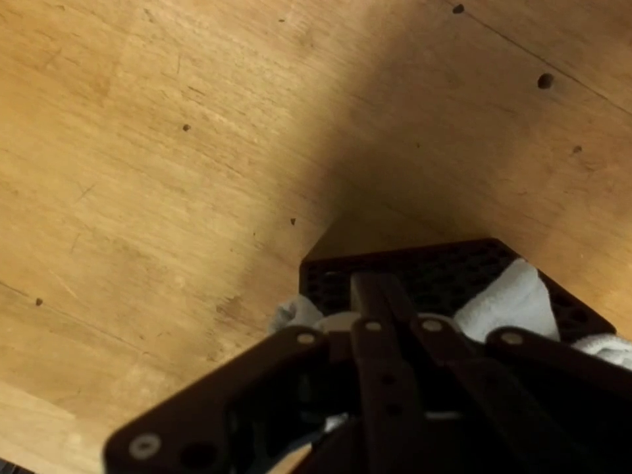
Depth reading at the point at (613, 161)?
The point at (613, 161) sits about 321 mm away.
Find which of the point at (628, 236) and the holder located at (432, 280) lies farther from the camera.
The point at (628, 236) is the more distant one.
Estimate the distance from the camera to the point at (209, 71).
Estimated at 297 mm.
